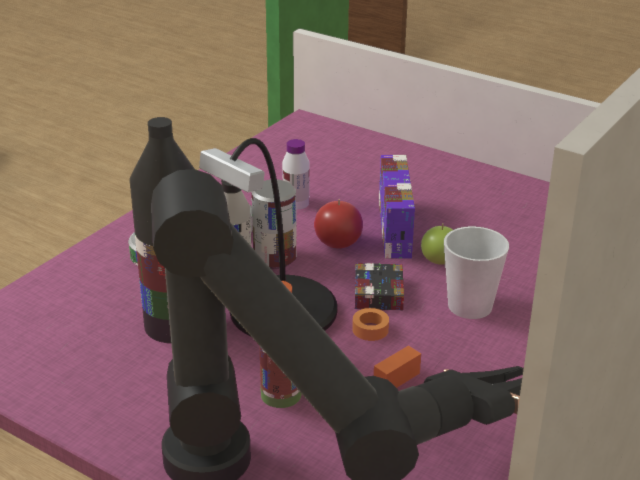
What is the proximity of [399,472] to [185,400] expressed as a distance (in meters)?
0.242

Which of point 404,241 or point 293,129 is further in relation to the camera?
point 293,129

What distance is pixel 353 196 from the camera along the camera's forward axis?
177.9 cm

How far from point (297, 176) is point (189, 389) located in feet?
2.087

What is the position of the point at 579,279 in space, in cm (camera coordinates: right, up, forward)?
(18.9, -2.9, 76.5)

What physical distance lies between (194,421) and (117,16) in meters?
3.844

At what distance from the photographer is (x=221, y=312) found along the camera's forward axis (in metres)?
1.109

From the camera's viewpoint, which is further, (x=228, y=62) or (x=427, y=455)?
(x=228, y=62)

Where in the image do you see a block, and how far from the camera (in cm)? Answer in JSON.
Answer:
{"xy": [399, 366], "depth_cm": 133.7}

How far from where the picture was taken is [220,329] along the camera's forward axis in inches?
43.98

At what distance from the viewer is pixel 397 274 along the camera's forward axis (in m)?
1.529

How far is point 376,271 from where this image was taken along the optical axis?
153.6 cm

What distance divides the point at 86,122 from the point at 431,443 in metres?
2.776

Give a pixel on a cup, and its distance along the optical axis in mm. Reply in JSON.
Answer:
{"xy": [473, 275], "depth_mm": 1431}

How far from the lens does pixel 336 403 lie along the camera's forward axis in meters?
1.060

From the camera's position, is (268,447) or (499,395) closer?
(499,395)

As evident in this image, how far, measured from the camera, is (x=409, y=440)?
1.052 metres

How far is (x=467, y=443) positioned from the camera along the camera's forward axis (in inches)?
49.78

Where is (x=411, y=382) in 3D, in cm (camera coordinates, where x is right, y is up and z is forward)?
(11.9, -18.5, 136.1)
